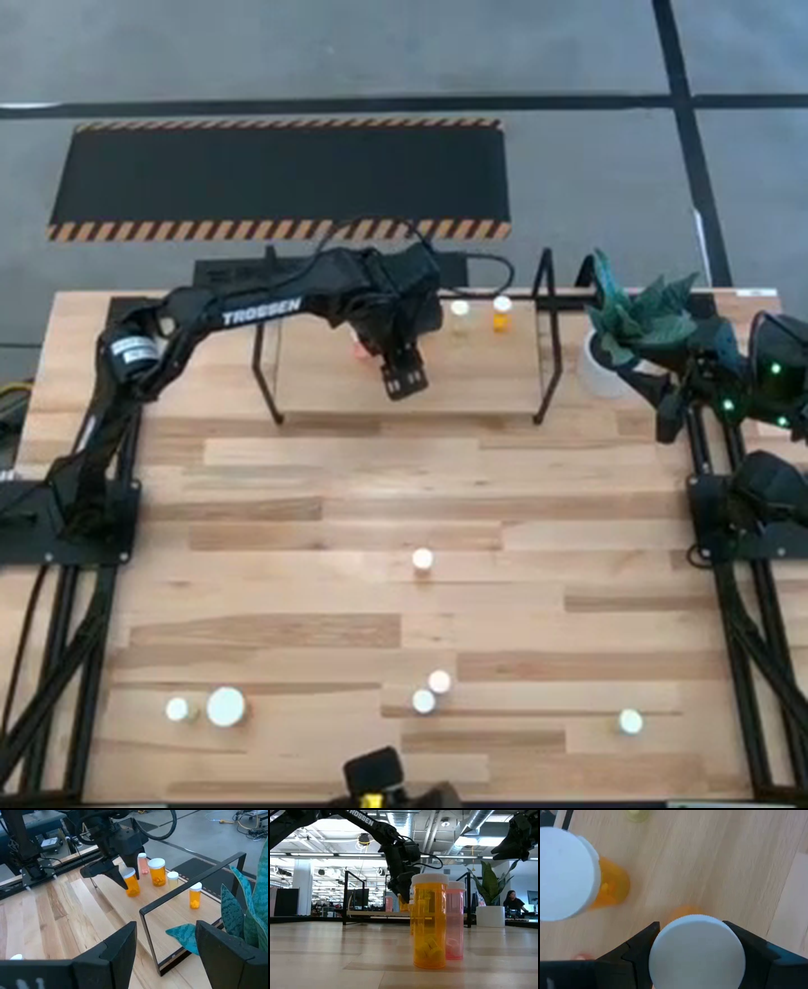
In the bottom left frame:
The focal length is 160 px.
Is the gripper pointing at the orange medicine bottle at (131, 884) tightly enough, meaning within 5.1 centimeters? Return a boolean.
False
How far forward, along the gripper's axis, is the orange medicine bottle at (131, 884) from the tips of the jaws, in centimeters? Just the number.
30.4
